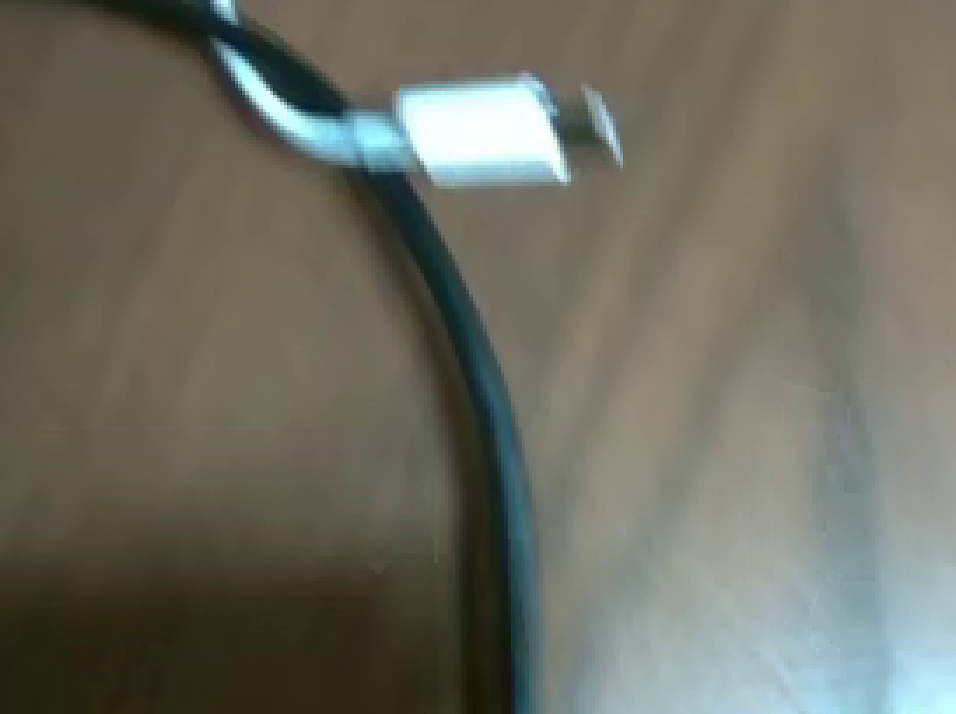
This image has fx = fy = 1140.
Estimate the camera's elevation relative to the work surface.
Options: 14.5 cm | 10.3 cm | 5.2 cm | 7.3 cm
14.5 cm
